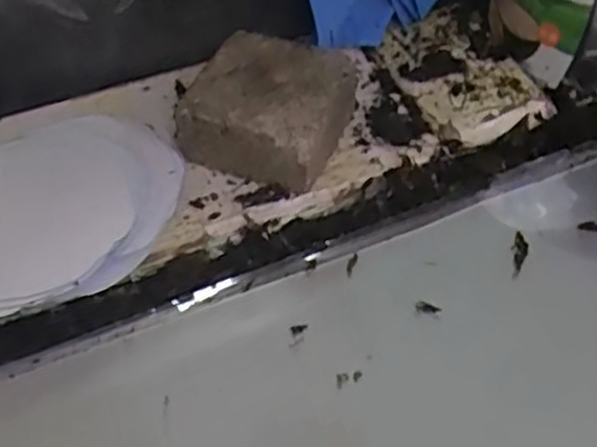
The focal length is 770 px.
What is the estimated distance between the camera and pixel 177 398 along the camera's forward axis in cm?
44.5

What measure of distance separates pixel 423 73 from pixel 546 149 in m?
0.109

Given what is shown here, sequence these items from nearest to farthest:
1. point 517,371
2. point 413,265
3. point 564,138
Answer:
1. point 517,371
2. point 413,265
3. point 564,138

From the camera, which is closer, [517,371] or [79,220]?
[517,371]

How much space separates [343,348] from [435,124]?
0.198m

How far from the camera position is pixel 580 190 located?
1.764 ft

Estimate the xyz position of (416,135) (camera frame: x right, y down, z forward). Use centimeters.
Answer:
(8.6, -6.5, 56.5)

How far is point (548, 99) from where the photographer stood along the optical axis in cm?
59.1

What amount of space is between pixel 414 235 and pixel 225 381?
0.543 ft

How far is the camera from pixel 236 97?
52.3 centimetres

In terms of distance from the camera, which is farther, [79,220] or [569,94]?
[569,94]

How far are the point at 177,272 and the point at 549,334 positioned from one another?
239 mm

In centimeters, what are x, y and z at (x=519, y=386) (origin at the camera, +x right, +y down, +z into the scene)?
(12.7, 9.4, 44.5)

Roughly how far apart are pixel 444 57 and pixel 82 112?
0.954ft

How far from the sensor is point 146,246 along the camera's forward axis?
0.500m

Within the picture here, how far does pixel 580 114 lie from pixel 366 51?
0.568ft

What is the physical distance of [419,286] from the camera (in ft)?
1.621

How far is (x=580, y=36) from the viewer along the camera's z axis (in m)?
0.559

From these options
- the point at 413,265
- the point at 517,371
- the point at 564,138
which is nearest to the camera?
the point at 517,371

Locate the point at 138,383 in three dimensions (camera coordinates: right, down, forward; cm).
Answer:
(-9.5, 9.5, 45.1)

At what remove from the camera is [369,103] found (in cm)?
58.5

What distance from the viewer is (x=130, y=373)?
0.457 m
